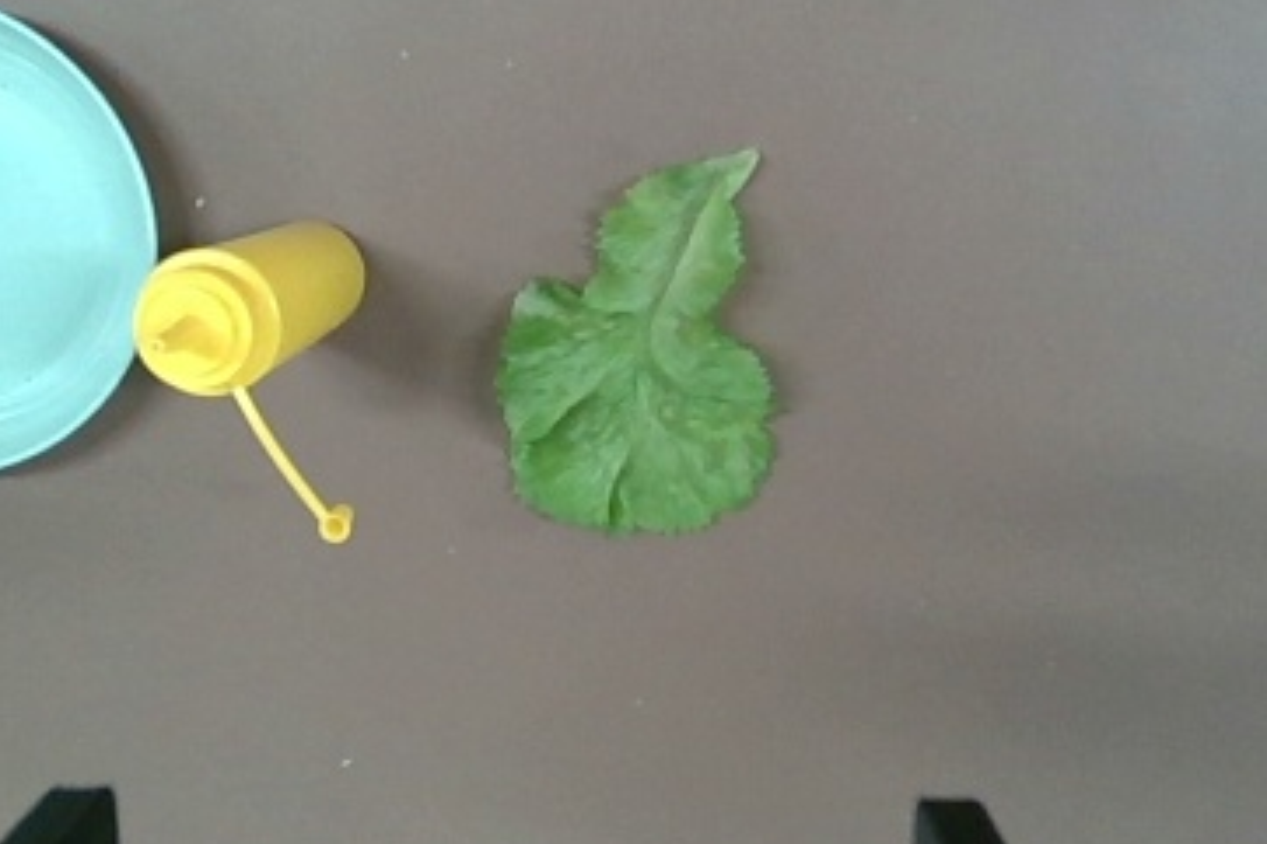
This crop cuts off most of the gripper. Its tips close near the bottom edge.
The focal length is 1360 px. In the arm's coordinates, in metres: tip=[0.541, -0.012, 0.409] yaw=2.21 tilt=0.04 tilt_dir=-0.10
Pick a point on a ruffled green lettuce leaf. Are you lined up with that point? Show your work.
Ruffled green lettuce leaf: at (642, 362)
Going straight down, the gripper lands at: (610, 336)
Offset right in the image ≈ 0.013 m
Offset up in the image ≈ -0.011 m
Image right, in the arm's axes = (cos(yaw), sin(yaw)) = (cos(2.21), sin(2.21)) = (-0.597, 0.803)
Image up, in the arm's axes = (-sin(yaw), cos(yaw)) = (-0.803, -0.597)
Move = offset right × image right + offset up × image up = 0.013 × (-0.597, 0.803) + (-0.011) × (-0.803, -0.597) = (0.001, 0.017) m
Goal = tip + move = (0.541, -0.012) + (0.001, 0.017) = (0.542, 0.005) m
Length of the move = √(0.001² + 0.017²) = 0.017 m
Lined up (within 0.02 m)? 0.017 < 0.02, so yes
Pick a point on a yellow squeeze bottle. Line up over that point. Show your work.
Yellow squeeze bottle: at (257, 309)
Going straight down, the gripper lands at: (610, 336)
Offset right in the image ≈ -0.107 m
Offset up in the image ≈ 0.029 m
Image right, in the arm's axes = (cos(yaw), sin(yaw)) = (cos(2.21), sin(2.21)) = (-0.597, 0.803)
Image up, in the arm's axes = (-sin(yaw), cos(yaw)) = (-0.803, -0.597)
Move = offset right × image right + offset up × image up = -0.107 × (-0.597, 0.803) + 0.029 × (-0.803, -0.597) = (0.041, -0.103) m
Goal = tip + move = (0.541, -0.012) + (0.041, -0.103) = (0.582, -0.115) m
Length of the move = √(0.041² + (-0.103)²) = 0.111 m
Lined up to begin with (within 0.02 m)? 0.111 ≥ 0.02, so no
